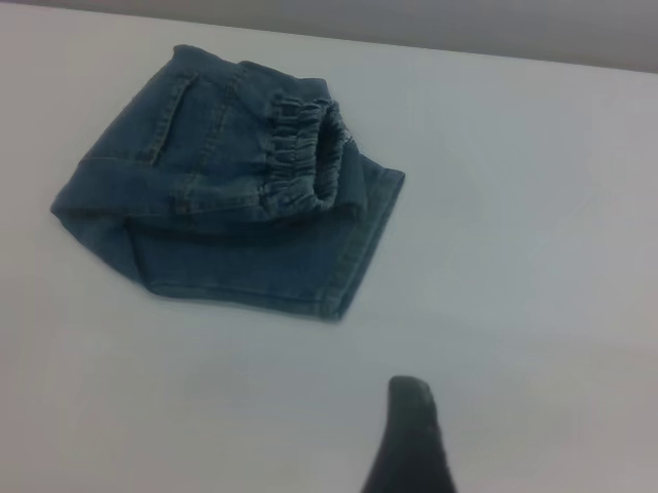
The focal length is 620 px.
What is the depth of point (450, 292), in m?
0.54
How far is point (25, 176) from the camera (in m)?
0.63
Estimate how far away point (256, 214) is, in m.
0.52
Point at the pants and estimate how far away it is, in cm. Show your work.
Pixel: (207, 235)
Opposite edges: (106, 130), (376, 245)
Size in pixels = √((376 - 106)² + (245 - 130)²) = 293 px
True size ≈ 28.0 cm
Distance = focal length × true size / size in pixels = 620 × 28.0 / 293 = 59.2 cm
